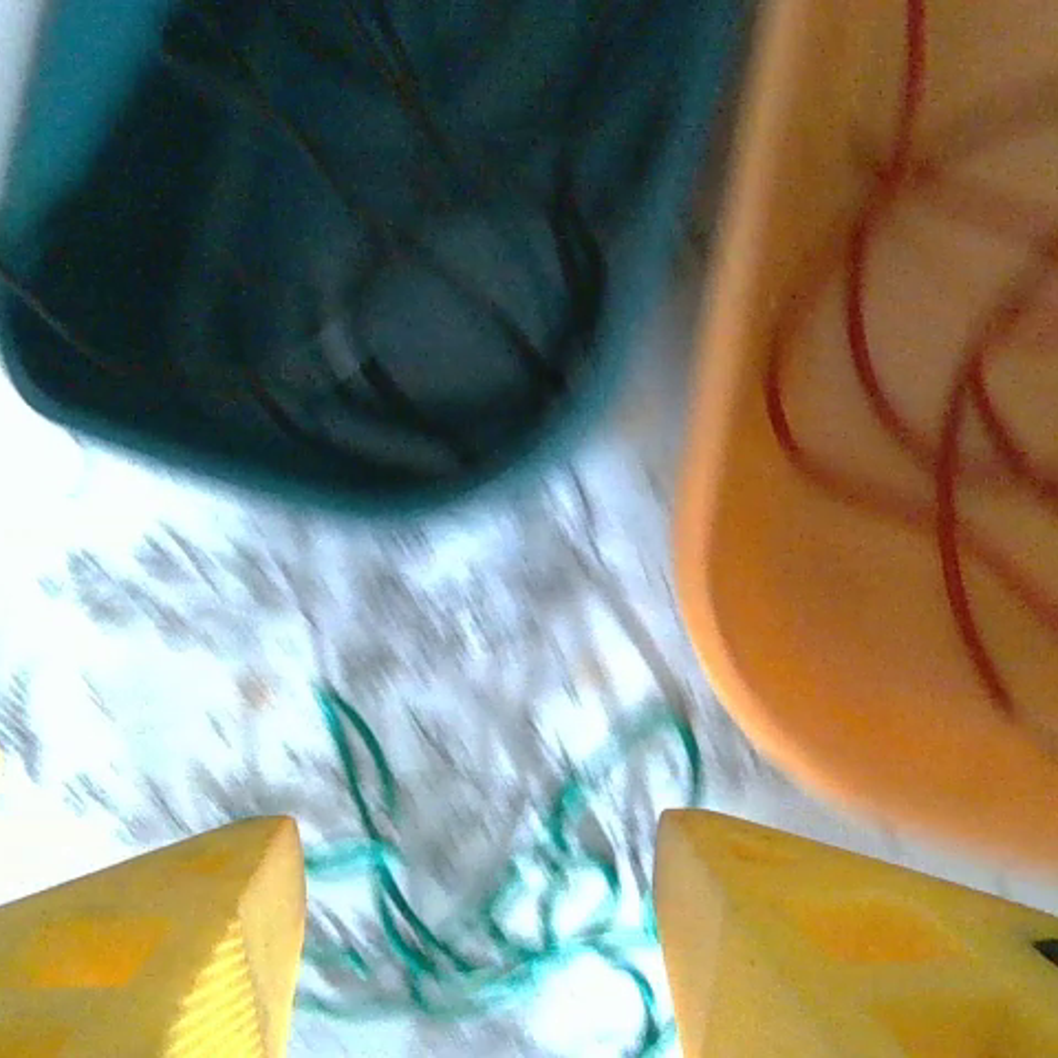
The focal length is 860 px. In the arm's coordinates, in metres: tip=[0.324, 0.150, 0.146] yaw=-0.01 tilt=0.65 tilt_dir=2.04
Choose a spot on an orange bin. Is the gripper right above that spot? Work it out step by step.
Orange bin: at (920, 534)
Where the gripper would land: (645, 729)
Gap right in the picture ~ 0.065 m
Gap up in the picture ~ 0.045 m
Picture right, in the arm's axes = (cos(yaw), sin(yaw)) = (cos(-0.01), sin(-0.01)) = (1.000, -0.010)
Picture up, in the arm's axes = (-sin(yaw), cos(yaw)) = (0.010, 1.000)
Move = gap right * picture right + gap up * picture up = 0.065 * (1.000, -0.010) + 0.045 * (0.010, 1.000) = (0.065, 0.044) m
New position = tip + move = (0.324, 0.150) + (0.065, 0.044) = (0.389, 0.194) m
Length of the move = sqrt(0.065**2 + 0.044**2) = 0.078 m
Lined up (within 0.02 m)? 0.078 >= 0.02, so no
